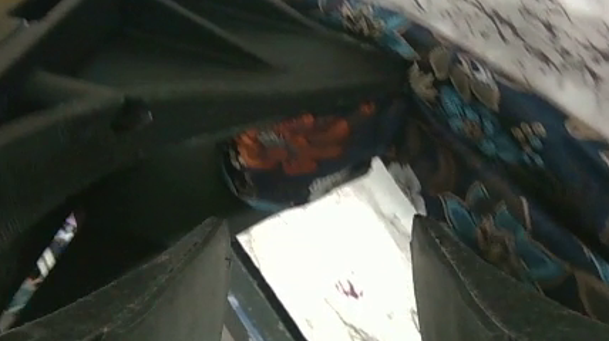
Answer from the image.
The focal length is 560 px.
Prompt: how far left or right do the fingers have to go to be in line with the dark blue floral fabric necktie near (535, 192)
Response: right: 5.4 cm

